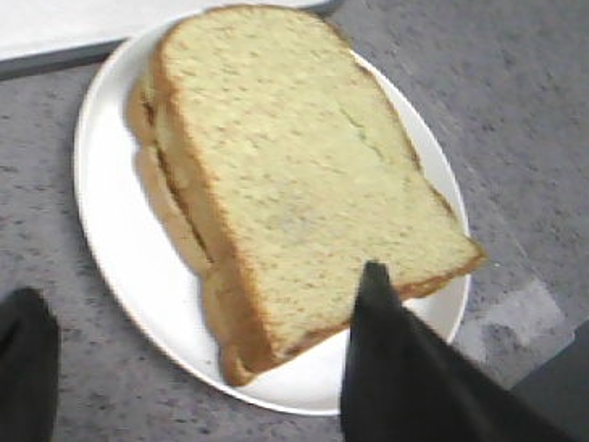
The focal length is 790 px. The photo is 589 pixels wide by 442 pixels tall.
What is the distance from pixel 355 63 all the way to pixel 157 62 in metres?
0.096

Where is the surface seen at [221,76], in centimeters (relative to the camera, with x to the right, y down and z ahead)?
(-2.8, -5.7, 30.8)

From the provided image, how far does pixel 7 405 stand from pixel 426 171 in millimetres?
303

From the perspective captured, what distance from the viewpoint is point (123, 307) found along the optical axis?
26.8 cm

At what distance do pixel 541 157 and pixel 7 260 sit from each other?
0.987 ft

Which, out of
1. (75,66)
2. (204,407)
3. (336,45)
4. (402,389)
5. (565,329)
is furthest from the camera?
(565,329)

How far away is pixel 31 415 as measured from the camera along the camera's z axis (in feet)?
0.349

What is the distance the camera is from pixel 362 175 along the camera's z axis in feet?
1.063

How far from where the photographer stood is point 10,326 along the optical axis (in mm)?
101

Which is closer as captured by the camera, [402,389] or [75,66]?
[402,389]

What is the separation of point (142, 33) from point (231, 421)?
0.523 feet

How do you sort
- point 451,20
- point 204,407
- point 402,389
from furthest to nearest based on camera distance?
1. point 451,20
2. point 204,407
3. point 402,389

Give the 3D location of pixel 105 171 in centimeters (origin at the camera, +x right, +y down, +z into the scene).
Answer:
(-7.3, -1.9, 30.1)

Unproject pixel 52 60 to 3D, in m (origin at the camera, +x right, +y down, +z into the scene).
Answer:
(-0.098, -0.065, 0.311)

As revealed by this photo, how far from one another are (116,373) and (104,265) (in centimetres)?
3.8

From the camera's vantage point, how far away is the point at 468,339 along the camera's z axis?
36.8cm

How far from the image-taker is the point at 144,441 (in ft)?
0.895

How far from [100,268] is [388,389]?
178 mm

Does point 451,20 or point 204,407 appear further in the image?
point 451,20

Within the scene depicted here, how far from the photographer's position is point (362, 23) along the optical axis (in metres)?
0.428

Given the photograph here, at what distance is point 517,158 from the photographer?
44.2 centimetres

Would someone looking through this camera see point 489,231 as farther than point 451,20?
No

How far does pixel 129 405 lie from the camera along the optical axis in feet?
0.904
